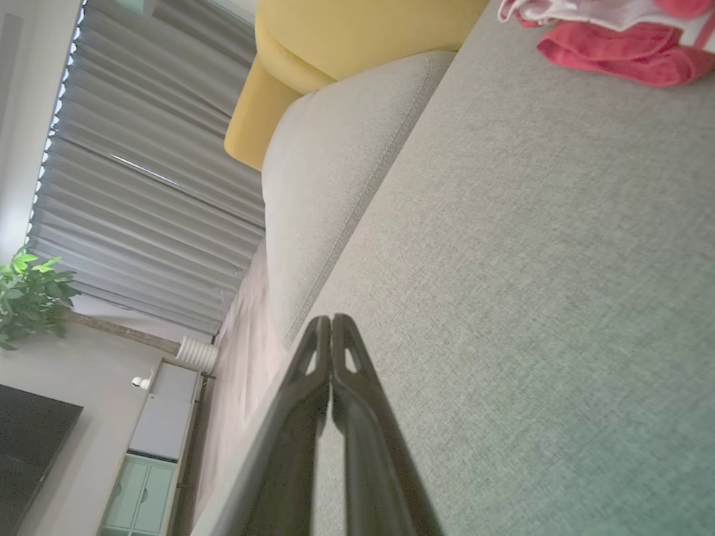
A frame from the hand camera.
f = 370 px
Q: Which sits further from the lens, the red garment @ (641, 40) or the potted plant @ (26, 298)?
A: potted plant
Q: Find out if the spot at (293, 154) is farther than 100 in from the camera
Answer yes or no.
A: no
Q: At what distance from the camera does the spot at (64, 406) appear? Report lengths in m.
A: 2.285
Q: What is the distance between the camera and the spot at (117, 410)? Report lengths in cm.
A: 255.2
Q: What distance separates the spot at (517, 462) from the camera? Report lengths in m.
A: 0.140
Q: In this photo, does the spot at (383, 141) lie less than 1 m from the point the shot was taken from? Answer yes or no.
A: yes
